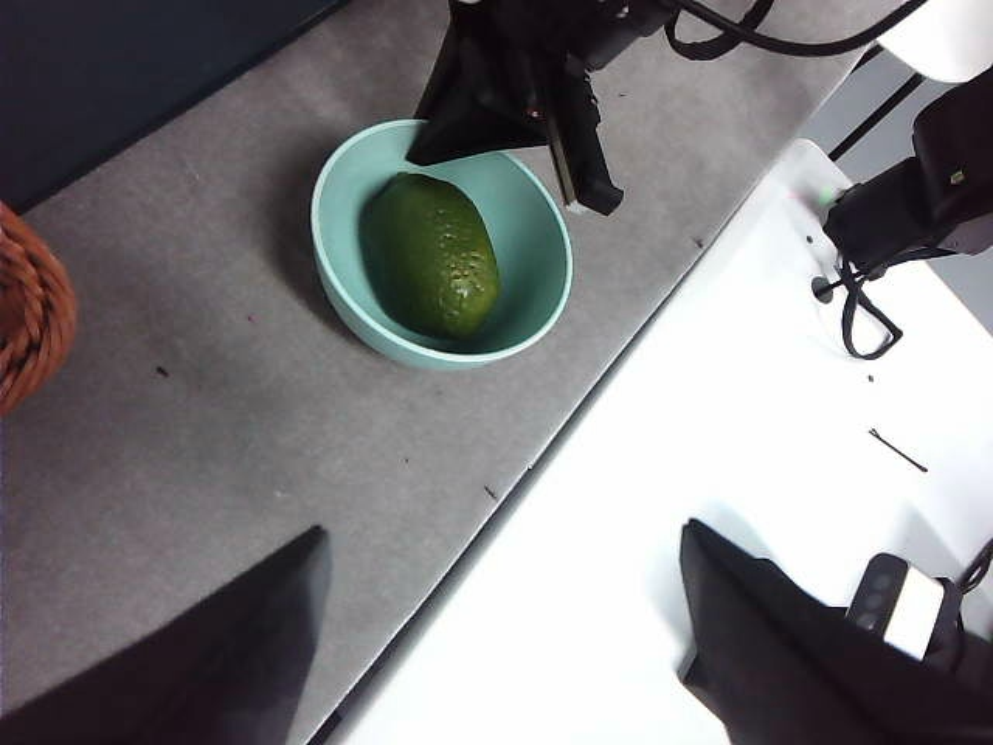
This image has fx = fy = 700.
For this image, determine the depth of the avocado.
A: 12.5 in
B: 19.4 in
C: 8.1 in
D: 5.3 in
A: 12.5 in
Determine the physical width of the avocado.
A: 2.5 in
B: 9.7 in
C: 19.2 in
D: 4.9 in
A: 2.5 in
